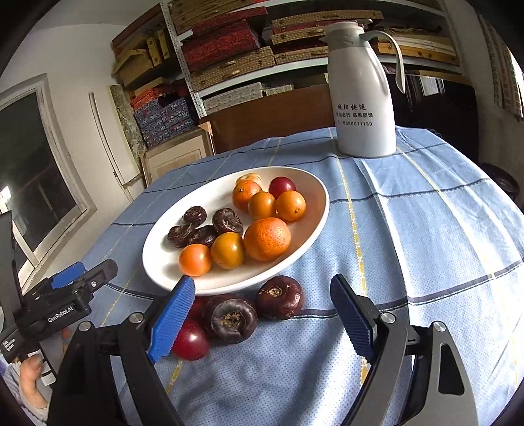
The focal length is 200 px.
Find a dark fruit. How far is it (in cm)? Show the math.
Location: (281, 298)
Endpoints: (256, 297), (304, 297)
Span in the image = 304 - 256 = 48 px
Actual span ≈ 3.9 cm
Distance from the camera = focal length × actual span / span in the image = 200 × 3.9 / 48 = 16.2 cm
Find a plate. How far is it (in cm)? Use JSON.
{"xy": [159, 255], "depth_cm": 24.7}
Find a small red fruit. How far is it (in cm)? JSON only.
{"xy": [192, 343], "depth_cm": 12.6}
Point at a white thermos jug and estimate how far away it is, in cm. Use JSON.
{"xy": [359, 89], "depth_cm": 28.5}
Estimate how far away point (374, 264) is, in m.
0.17
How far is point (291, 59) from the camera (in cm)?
84.6
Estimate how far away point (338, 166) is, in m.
0.35
